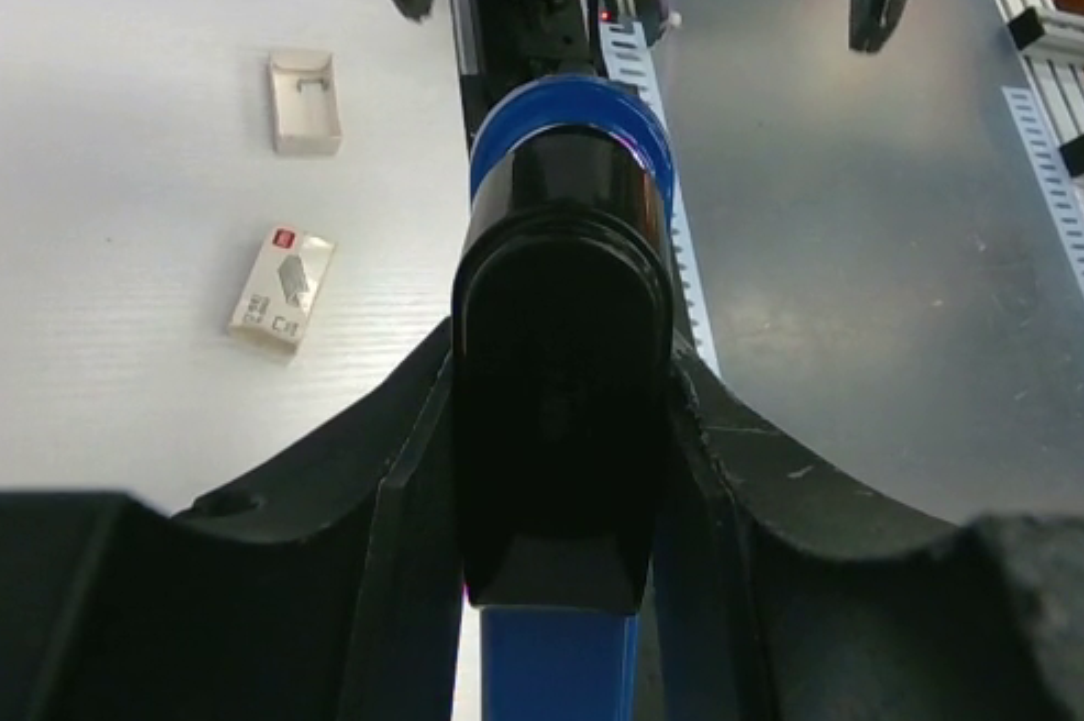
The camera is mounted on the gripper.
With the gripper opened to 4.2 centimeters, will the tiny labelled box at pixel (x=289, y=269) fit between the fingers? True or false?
True.
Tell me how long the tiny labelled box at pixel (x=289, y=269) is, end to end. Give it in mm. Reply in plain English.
The longest visible dimension of the tiny labelled box at pixel (x=289, y=269) is 53 millimeters.
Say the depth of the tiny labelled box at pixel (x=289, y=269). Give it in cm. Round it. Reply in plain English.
The tiny labelled box at pixel (x=289, y=269) lies at roughly 38 centimeters from the camera.
